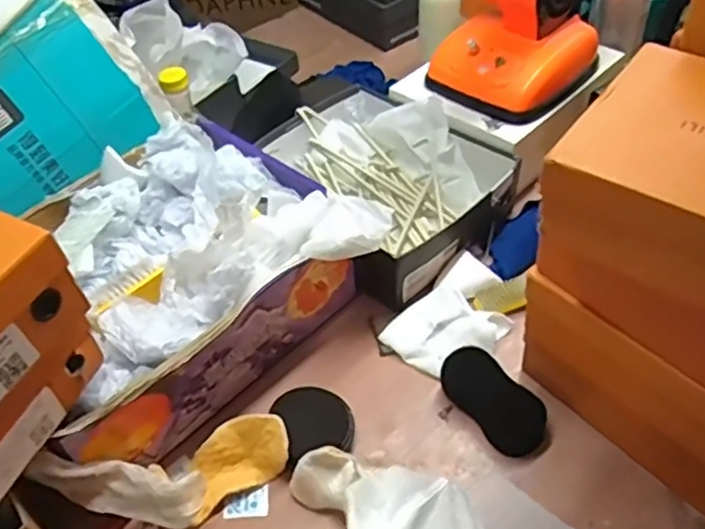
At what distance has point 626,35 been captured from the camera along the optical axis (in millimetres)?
1045

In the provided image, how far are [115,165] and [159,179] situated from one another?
0.055 metres

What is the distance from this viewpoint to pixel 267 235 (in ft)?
2.489

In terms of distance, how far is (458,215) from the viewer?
94.5 cm

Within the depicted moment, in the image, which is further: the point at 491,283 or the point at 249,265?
the point at 491,283

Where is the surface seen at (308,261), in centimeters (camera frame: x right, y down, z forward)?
(-4.9, -0.4, 75.6)

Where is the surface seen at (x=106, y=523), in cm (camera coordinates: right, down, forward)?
(-24.7, 26.0, 68.6)

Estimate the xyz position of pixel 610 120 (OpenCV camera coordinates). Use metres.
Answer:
(0.196, -0.110, 0.523)

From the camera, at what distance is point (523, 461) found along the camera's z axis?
2.330 ft

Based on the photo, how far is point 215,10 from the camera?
254.8cm

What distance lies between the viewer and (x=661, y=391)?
1.981 ft

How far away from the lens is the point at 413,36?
121.3 centimetres

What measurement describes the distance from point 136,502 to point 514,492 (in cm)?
35.9

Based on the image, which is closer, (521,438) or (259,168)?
(521,438)

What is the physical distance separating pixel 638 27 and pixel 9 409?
98.8 centimetres

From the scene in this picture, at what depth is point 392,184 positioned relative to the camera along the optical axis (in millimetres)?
984

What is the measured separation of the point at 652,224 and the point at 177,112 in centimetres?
64.3

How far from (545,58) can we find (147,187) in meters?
0.569

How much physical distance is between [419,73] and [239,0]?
5.830 ft

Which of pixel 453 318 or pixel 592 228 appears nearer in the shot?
pixel 592 228

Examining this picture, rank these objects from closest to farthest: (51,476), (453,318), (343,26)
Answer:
(51,476) < (453,318) < (343,26)

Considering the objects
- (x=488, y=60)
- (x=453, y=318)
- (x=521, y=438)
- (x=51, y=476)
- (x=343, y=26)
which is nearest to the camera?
(x=51, y=476)

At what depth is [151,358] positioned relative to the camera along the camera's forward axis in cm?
67.5
